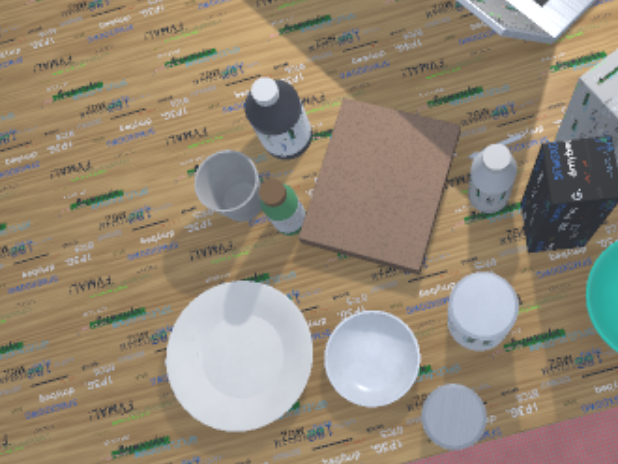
Q: Please tell me the depth of the bottle near (491, 178) as seen from the camera. Report lengths in cm. Digits only.
A: 84.4
Q: Could you check if the cup near (229, 186) is closer to the camera than 200 centimetres? True or false?
A: true
Q: Tell me if the point at (472, 319) is nearer to the camera than 200 centimetres. True or false?
A: true
